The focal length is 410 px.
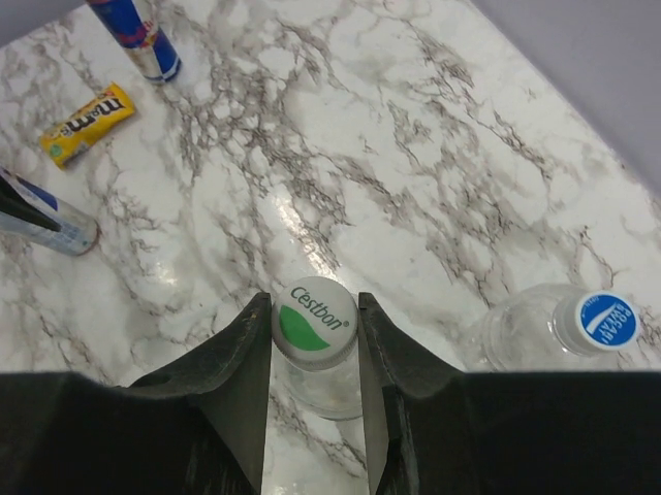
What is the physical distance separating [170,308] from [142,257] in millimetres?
73

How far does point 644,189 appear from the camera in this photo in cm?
42.2

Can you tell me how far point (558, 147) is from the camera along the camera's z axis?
0.446 m

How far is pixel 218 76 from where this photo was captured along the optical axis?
52.5 centimetres

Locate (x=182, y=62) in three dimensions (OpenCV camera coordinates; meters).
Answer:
(-0.202, -0.252, 0.540)

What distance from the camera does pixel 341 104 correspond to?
19.37 inches

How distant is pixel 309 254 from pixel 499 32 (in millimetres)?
367

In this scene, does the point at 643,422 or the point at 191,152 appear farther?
the point at 191,152

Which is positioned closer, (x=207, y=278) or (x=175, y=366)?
(x=175, y=366)

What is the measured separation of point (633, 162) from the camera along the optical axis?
42.9 centimetres

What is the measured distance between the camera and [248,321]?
0.373 ft

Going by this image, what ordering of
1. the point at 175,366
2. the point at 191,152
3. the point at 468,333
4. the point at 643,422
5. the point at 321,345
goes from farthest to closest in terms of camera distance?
the point at 191,152
the point at 468,333
the point at 321,345
the point at 175,366
the point at 643,422

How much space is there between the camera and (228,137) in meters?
0.495

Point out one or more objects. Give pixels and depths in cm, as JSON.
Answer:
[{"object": "yellow candy pack", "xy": [88, 124], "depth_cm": 49.4}]

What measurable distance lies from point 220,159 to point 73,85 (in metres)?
0.257

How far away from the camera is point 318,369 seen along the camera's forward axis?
0.136 metres

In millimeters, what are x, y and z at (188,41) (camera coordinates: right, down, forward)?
(-198, -285, 549)

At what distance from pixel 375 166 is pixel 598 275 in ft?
0.839
